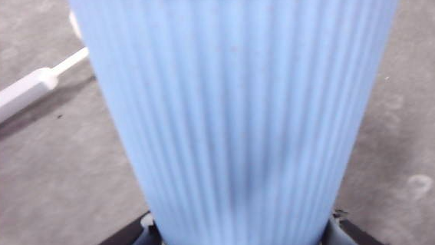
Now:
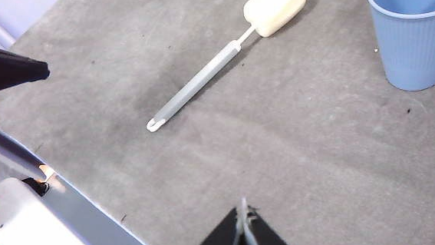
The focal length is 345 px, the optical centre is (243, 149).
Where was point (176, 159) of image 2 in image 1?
out of view
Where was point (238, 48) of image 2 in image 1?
[50, 84]
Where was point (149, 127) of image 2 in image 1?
out of view
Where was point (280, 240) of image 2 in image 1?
on the gripper
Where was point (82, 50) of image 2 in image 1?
out of view
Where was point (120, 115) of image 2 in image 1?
out of view
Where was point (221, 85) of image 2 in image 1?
[0, 154]
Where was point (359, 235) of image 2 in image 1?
out of view
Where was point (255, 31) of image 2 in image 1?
hidden
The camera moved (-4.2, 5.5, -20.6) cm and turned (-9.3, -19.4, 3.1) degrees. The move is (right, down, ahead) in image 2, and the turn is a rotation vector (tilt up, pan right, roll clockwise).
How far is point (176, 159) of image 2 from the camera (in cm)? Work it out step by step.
In image 1: out of view, so can't triangulate
Depth by eye ≈ 41.7 cm
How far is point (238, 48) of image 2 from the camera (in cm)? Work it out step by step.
In image 1: (50, 84)
Lens distortion: small
Corrected for the turn = (50, 84) rotated by (9.3, 19.4, -3.1) degrees = (175, 42)
Disparity in x = 175 - 238 = -63 px
Pixels from centre = 175 - 243 = -68 px
Depth = (focal length · move right - pixels from centre · move ahead) / disparity = (345 · (-4.2) - (-68) · (-20.6)) / (-63) = (-1449 - 1400.8) / (-63) = -2849.8 / (-63) = 45.2 cm
